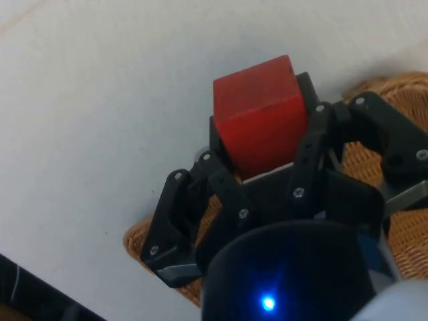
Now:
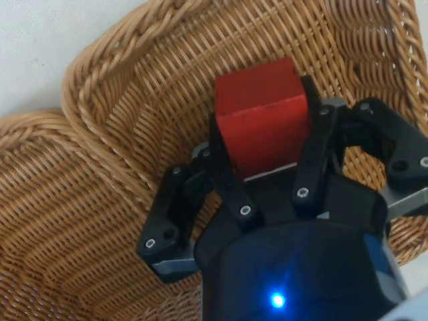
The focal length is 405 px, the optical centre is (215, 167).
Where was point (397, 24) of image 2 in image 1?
out of view
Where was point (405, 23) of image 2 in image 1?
out of view
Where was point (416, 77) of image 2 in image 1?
out of view
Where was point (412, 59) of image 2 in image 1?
out of view
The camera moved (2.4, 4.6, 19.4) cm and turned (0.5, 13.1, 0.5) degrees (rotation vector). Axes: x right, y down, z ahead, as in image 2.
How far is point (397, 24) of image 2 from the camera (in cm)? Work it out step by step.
In image 1: out of view, so can't triangulate
Depth: about 22.5 cm
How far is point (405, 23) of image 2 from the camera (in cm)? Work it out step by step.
In image 1: out of view, so can't triangulate
Depth: about 22.9 cm
